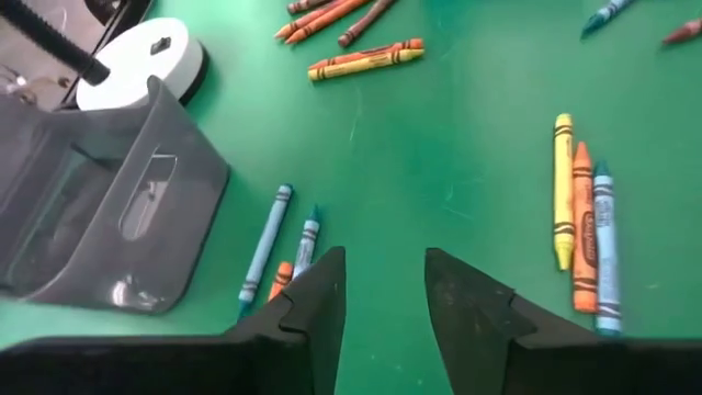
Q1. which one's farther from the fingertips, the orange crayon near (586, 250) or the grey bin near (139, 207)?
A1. the grey bin

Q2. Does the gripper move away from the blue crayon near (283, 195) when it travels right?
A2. yes

